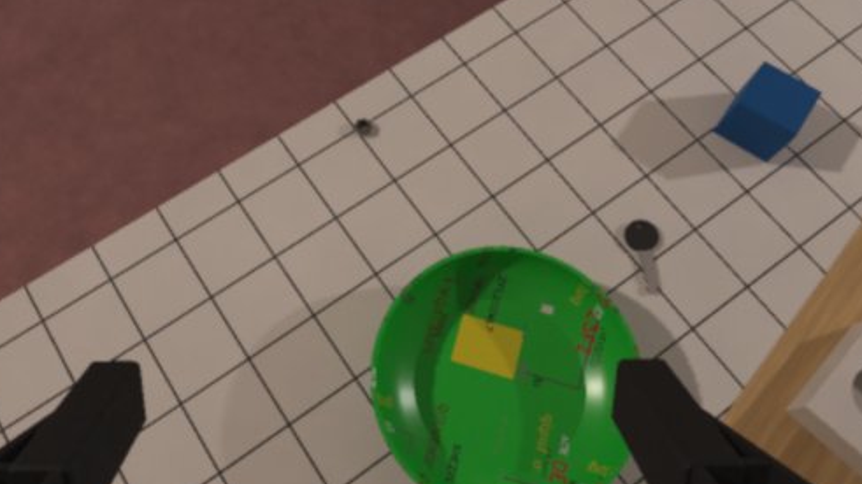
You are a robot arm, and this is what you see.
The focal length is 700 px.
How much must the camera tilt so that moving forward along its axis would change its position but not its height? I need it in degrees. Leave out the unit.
71
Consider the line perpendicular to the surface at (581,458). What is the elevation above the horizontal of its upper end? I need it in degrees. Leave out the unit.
53
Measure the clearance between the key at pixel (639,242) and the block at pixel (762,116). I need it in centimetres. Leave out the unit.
7.7
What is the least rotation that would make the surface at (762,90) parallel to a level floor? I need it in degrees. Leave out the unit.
1
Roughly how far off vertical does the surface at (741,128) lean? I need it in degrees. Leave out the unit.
0
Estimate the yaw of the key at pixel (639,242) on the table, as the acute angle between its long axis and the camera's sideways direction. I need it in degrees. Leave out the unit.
77
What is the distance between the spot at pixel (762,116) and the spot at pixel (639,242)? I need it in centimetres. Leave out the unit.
9.9
